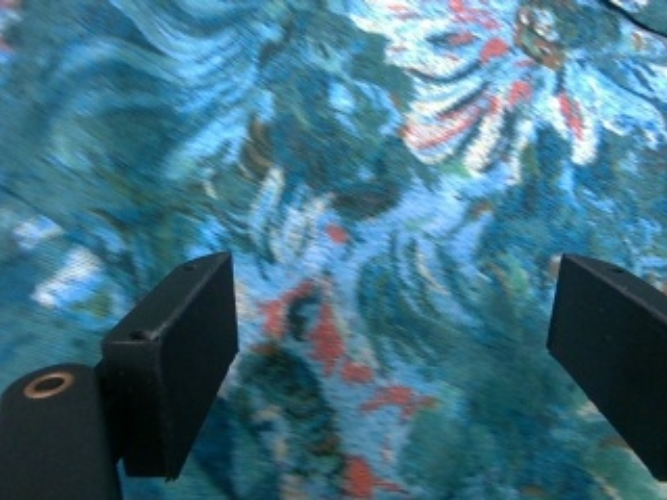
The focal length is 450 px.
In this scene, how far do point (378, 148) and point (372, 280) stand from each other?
0.039 meters

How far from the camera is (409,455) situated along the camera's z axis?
10.4 cm

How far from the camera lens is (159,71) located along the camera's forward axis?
5.54 inches

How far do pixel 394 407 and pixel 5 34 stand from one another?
0.164m

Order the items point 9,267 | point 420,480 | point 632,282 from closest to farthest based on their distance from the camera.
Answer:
point 632,282, point 420,480, point 9,267

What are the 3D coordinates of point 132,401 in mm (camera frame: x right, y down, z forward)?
(-29, 22, 67)

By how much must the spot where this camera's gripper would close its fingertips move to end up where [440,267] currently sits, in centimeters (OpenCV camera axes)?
(1.3, -0.2, 0.6)

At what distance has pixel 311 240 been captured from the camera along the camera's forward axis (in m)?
0.122

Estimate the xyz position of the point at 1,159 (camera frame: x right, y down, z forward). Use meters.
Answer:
(-0.096, -0.026, 0.133)

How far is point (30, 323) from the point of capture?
0.388 ft

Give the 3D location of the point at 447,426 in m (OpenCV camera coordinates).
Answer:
(0.027, 0.042, 0.105)

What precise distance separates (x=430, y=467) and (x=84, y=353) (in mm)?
89

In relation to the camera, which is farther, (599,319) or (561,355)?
(561,355)

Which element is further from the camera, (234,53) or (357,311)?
(234,53)

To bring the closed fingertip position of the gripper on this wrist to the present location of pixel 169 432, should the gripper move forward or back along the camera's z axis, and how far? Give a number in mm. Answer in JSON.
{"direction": "back", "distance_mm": 43}

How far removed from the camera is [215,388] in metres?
0.086

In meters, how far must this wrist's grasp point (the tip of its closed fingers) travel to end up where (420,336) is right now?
0.016

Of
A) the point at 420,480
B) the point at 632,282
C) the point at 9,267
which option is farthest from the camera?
the point at 9,267

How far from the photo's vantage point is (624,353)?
7.3 cm

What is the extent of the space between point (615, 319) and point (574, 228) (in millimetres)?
50

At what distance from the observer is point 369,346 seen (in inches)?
4.42

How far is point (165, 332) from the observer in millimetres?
67

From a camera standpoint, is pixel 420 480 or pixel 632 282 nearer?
pixel 632 282

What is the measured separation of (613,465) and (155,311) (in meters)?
0.105

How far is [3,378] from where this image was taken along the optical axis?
0.114 m

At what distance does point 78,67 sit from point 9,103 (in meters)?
0.022

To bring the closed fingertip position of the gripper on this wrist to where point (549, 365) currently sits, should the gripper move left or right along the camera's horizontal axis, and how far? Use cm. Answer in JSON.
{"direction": "right", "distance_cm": 3.8}
